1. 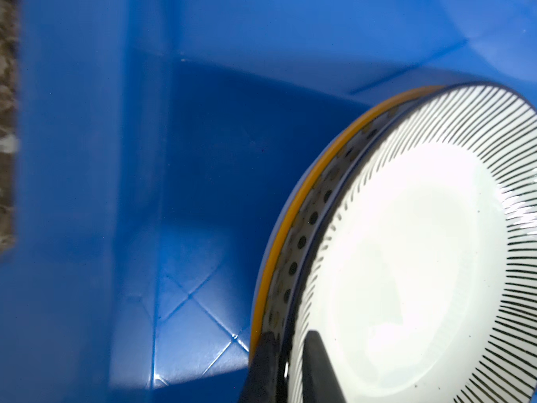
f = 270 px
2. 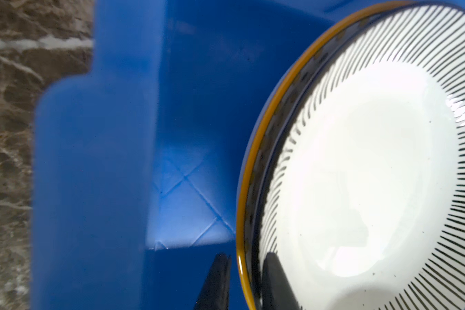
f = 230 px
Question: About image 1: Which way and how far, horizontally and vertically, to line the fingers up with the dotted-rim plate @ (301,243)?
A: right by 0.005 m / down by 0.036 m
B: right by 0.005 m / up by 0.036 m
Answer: B

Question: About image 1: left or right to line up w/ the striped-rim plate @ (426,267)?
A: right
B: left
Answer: A

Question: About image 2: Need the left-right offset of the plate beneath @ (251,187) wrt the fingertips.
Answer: Right by 0.003 m.

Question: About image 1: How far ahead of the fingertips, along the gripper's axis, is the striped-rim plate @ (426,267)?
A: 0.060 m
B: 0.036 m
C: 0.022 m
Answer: A

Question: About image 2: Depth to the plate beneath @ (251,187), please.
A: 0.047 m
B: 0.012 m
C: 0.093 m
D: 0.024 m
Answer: C

